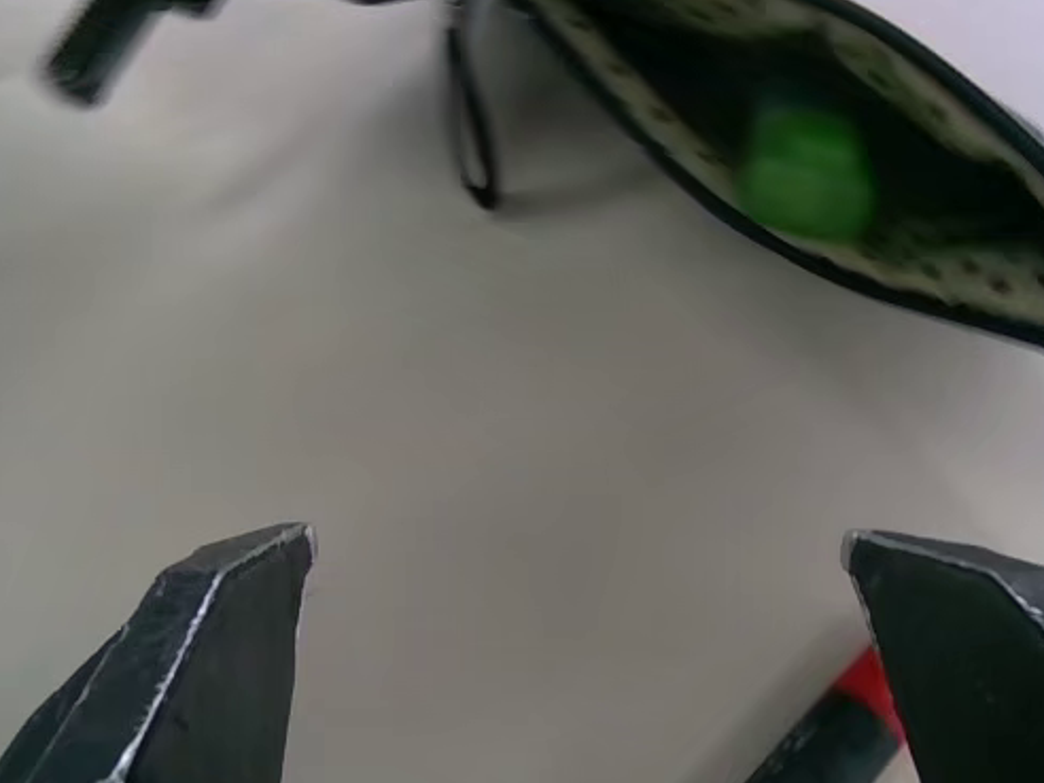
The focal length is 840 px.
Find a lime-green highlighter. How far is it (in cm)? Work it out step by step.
Location: (807, 164)
Endpoints: (794, 239), (822, 108)
Size in the image = √((822 - 794)² + (239 - 108)²) = 134 px
Actual size ≈ 3.0 cm
Distance = focal length · actual size / size in the image = 840 · 3.0 / 134 = 18.8 cm
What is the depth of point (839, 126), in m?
0.196
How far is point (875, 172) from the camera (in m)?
0.196
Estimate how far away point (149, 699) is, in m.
0.062
